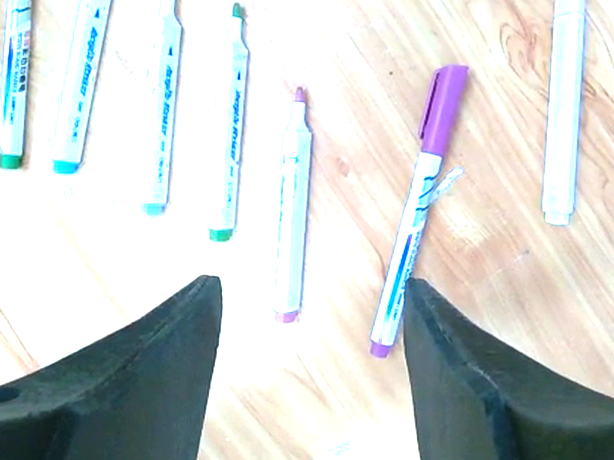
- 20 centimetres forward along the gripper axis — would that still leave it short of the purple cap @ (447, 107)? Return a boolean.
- false
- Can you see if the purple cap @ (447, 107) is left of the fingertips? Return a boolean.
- false
